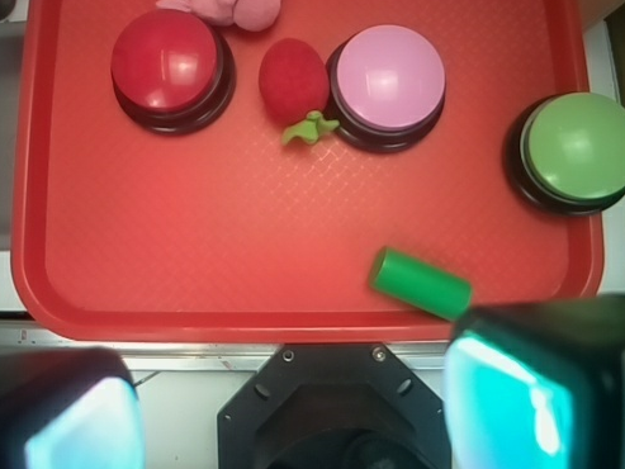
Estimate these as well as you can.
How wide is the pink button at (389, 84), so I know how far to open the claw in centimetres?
Approximately 7.5 centimetres.
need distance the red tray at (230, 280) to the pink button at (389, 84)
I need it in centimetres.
Approximately 17.2 centimetres.
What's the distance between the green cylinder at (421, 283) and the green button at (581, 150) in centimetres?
Approximately 13.4 centimetres.
